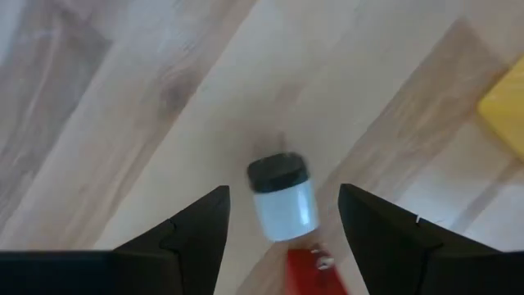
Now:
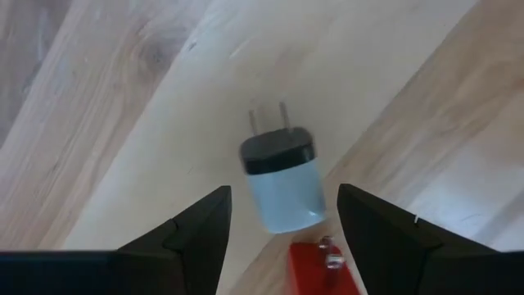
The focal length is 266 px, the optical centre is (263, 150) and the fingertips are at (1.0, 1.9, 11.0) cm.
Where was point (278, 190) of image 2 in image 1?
[278, 205]
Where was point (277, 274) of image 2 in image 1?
[277, 277]
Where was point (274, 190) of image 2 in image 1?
[275, 205]
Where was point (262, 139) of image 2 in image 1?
[265, 163]
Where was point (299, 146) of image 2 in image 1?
[296, 169]
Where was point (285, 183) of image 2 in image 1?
[284, 199]
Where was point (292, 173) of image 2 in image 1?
[290, 191]
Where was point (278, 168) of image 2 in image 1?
[280, 187]
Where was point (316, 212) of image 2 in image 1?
[308, 223]
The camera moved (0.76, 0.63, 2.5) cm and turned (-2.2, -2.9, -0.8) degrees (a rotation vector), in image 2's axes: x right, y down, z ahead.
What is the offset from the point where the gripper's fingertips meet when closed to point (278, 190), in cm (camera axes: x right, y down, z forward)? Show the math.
Match in image 1: (278, 205)
Lens distortion: small
Corrected for the turn = (278, 205) rotated by (2.2, 2.9, 0.8) degrees = (291, 195)
Shift in x = 291 - 278 = 13 px
Pixels from centre = 291 - 263 = 28 px
Depth = (focal length × move right - pixels from centre × move ahead) / shift = (266 × 0.76 - 28 × 2.5) / 13 = (202.16 - 70) / 13 = 132.16 / 13 = 10.2 cm
Right of the camera = (x - centre x) × depth / focal length = (278 - 263) × 10.2 / 266 = 0.6 cm
Down from the camera = (y - centre y) × depth / focal length = (190 - 150) × 10.2 / 266 = 1.5 cm
Offset = (right, down, depth) - fingertips = (0.6, 1.5, 10.2) - (1.0, 1.9, 11.0) = (-0.4, -0.4, -0.8) cm
Between the fingers? yes
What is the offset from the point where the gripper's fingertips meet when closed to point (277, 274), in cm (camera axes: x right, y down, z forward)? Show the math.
Match in image 1: (277, 277)
Lens distortion: small, but there's too little parallax to triangulate reliably
Depth by eye ≈ 14.9 cm
Right of the camera = (x - centre x) × depth / focal length = (277 - 263) × 14.9 / 266 = 0.8 cm
Down from the camera = (y - centre y) × depth / focal length = (274 - 150) × 14.9 / 266 = 6.9 cm
Offset = (right, down, depth) - fingertips = (0.8, 6.9, 14.9) - (1.0, 1.9, 11.0) = (-0.2, 5.0, 3.9) cm
Between the fingers? no
